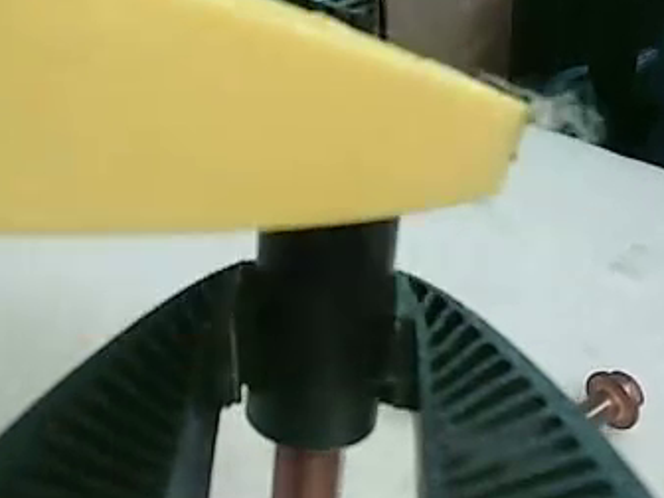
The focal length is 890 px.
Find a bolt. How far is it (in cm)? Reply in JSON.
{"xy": [613, 392], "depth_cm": 32.0}
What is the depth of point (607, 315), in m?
0.38
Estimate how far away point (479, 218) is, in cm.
44.3
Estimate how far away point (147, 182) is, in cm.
8.4
